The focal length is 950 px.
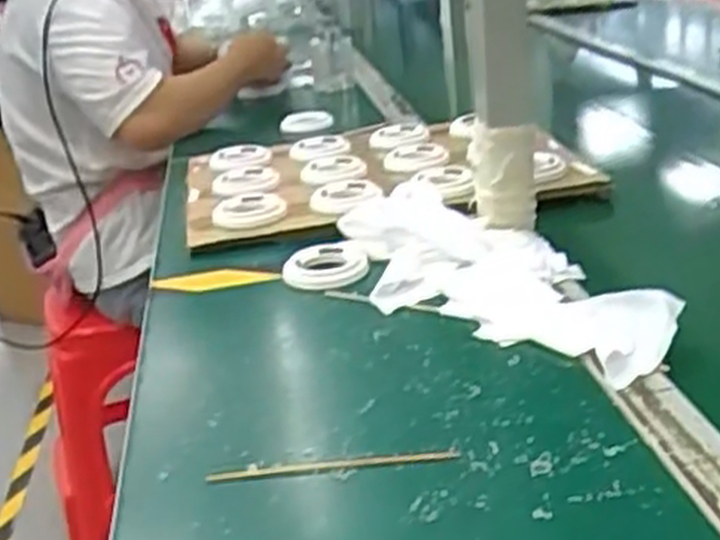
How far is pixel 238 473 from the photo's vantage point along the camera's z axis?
56.6 cm

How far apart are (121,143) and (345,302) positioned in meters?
0.810

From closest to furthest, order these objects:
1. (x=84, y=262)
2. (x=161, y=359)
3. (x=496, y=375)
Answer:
1. (x=496, y=375)
2. (x=161, y=359)
3. (x=84, y=262)

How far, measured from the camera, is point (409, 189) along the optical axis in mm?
987

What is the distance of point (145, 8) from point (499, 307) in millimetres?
1059

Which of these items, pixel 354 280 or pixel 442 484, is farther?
pixel 354 280

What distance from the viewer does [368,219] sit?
0.890 meters

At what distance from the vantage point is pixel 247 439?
59.8cm

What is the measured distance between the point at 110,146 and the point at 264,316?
0.805 m

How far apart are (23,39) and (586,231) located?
0.850 metres

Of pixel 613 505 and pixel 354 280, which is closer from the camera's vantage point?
pixel 613 505

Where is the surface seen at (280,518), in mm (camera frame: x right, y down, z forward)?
(-44, 136, 523)

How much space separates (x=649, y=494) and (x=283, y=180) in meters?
0.723

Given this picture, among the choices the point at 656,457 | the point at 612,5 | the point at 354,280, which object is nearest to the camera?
the point at 656,457

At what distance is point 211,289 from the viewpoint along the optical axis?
86.1cm

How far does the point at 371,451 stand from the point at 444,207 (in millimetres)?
401

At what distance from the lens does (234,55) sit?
1.561m

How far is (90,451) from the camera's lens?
1743 millimetres

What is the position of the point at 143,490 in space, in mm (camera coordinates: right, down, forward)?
(-128, 130, 565)

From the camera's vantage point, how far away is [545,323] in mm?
703

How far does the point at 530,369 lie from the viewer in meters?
0.648

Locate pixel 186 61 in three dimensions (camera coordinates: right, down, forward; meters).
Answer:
(-0.339, -0.407, 1.869)

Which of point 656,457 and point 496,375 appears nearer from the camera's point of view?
point 656,457
